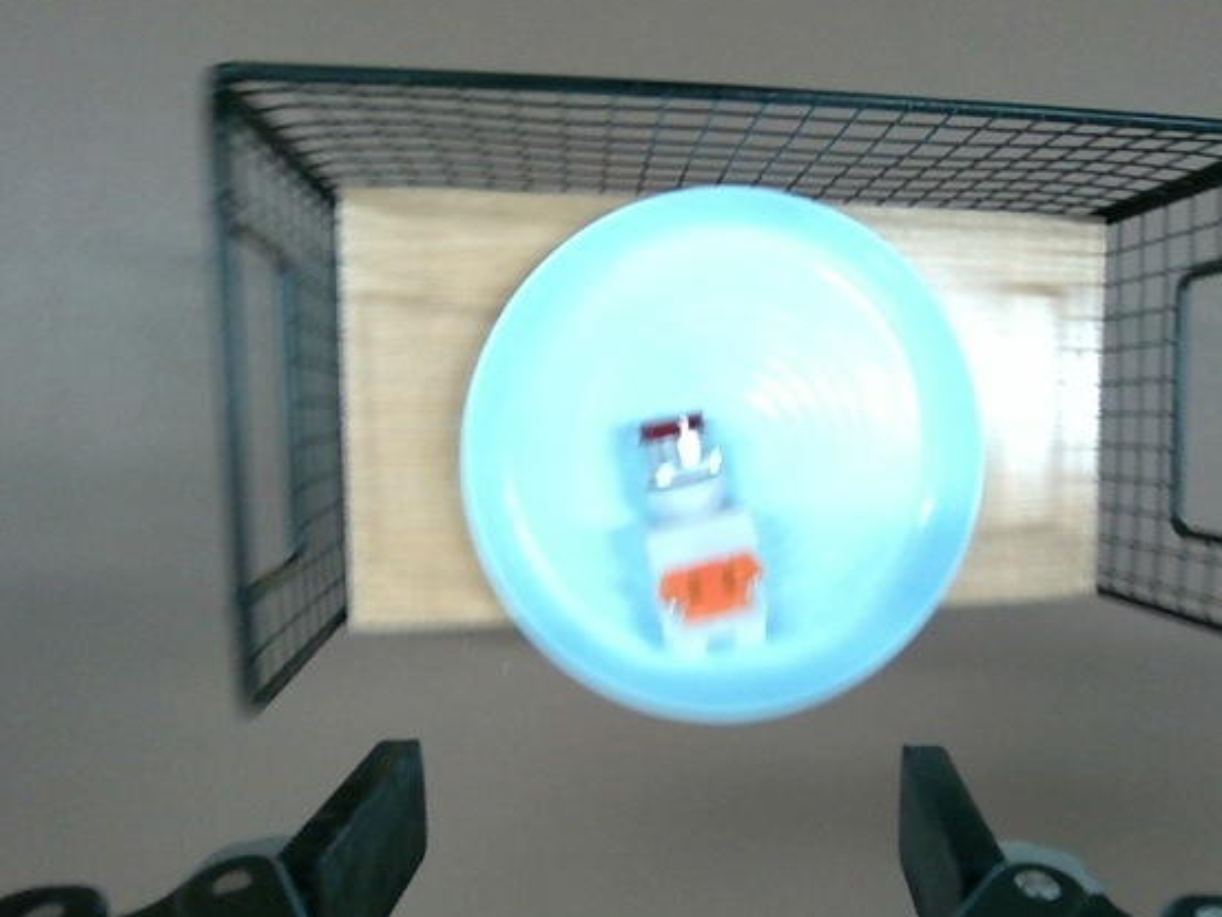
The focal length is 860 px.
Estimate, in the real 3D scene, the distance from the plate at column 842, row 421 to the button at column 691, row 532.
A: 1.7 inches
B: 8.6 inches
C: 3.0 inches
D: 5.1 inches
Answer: C: 3.0 inches
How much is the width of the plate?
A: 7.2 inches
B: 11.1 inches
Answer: A: 7.2 inches
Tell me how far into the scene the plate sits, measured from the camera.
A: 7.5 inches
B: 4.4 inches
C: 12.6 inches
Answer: C: 12.6 inches
